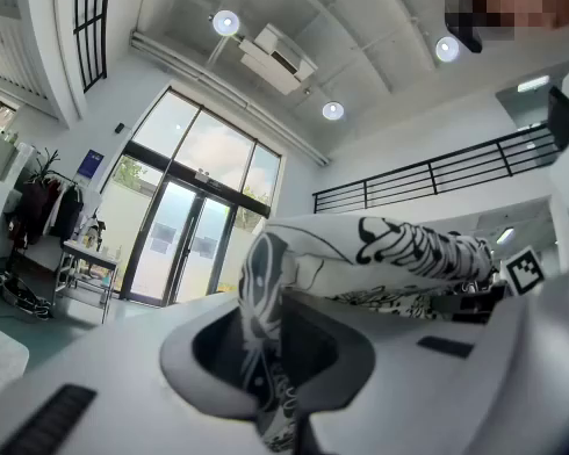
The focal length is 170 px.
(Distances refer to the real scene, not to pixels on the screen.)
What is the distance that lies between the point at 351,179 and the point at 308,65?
2.887 metres

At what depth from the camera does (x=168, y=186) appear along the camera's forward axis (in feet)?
9.201

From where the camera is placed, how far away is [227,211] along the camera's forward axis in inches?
142.57

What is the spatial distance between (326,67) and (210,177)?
4.010m

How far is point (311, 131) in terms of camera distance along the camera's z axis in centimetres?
530.2

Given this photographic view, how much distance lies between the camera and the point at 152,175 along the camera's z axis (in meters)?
2.591

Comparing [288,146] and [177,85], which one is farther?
[288,146]

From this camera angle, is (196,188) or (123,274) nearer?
(123,274)

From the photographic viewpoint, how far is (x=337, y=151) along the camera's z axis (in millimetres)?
4923

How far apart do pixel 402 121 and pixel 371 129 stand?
0.870m

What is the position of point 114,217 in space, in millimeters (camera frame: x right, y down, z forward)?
(-2794, -70, 2131)

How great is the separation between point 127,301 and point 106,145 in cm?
262.3

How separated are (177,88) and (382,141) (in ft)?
16.801

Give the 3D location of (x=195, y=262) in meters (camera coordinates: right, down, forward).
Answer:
(-1.671, 0.715, 3.095)

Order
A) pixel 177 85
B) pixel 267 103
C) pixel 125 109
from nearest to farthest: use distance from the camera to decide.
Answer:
pixel 125 109, pixel 177 85, pixel 267 103

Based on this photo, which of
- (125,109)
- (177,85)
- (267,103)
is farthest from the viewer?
(267,103)

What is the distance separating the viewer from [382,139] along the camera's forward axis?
3.855 meters

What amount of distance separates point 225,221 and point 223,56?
4170 millimetres

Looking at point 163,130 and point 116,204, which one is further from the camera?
point 163,130

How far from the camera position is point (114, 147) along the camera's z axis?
1886 millimetres

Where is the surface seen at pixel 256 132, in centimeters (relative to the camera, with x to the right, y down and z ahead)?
(-70.0, -243.5, 405.4)

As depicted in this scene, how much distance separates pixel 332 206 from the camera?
4602mm

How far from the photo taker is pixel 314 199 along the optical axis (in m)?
5.150
